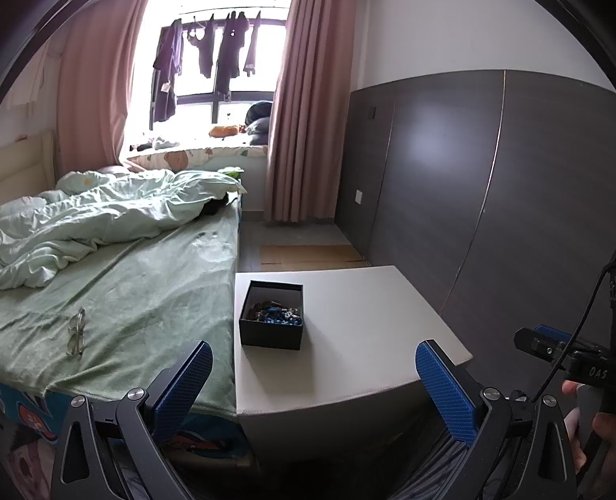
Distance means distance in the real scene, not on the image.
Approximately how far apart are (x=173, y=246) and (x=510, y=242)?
41.57 inches

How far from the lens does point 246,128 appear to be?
2.030m

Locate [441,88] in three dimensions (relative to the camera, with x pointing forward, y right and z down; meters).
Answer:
(0.788, 0.579, -0.736)

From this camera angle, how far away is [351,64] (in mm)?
1510

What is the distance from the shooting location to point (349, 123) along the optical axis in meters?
1.756

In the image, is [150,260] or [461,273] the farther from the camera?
[461,273]

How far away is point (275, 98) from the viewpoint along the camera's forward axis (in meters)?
1.543

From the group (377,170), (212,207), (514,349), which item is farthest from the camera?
(377,170)

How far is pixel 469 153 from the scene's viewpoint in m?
0.720

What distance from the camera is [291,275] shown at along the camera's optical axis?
1.960 ft

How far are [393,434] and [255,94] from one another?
3.029 m

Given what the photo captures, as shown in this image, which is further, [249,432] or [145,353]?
[145,353]

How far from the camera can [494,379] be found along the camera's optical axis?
565 millimetres

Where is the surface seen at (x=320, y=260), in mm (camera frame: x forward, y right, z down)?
(1585, 81, 66)

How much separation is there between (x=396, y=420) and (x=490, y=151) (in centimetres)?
86.9

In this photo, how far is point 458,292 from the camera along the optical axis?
80.5 centimetres

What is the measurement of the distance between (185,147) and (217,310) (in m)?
1.795

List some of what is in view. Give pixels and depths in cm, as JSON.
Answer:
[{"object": "small black open box", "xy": [271, 332], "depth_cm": 37.0}, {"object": "bed", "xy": [124, 280], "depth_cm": 49.0}, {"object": "white table", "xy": [362, 332], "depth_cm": 44.2}, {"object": "dark grey wall panel", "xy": [469, 173], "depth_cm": 73.5}]
